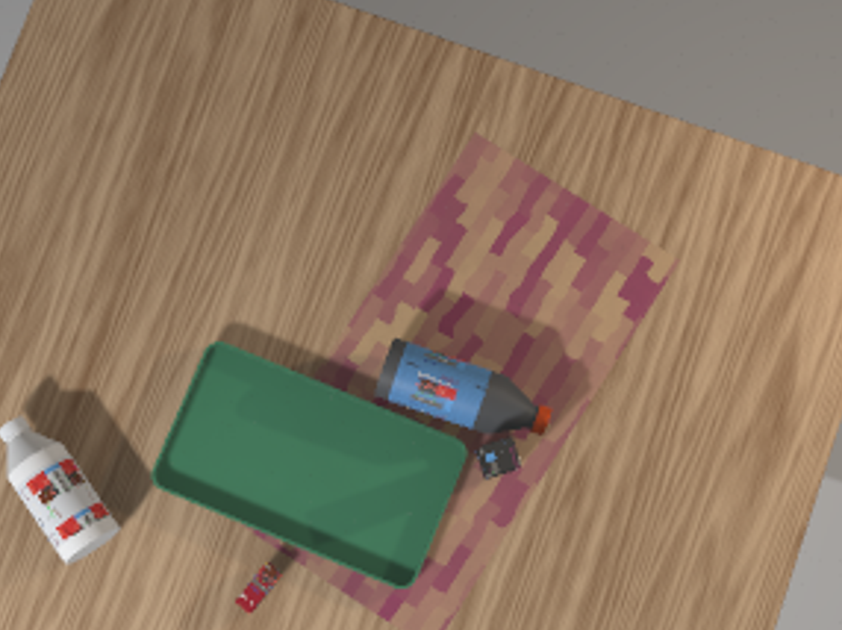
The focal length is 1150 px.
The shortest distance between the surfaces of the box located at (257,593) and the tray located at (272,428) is 2.6 cm.
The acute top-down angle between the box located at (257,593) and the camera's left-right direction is 52°.
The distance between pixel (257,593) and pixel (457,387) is 29.4 cm.
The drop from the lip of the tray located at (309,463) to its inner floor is 1.7 cm.
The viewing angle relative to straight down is 12°.
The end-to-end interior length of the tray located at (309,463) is 29.0 cm.
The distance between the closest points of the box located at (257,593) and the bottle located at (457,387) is 20.5 cm.
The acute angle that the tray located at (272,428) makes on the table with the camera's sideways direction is 22°.
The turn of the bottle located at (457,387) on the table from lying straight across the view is 19°.
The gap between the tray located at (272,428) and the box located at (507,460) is 1.1 cm.
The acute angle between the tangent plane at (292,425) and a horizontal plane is 0°.
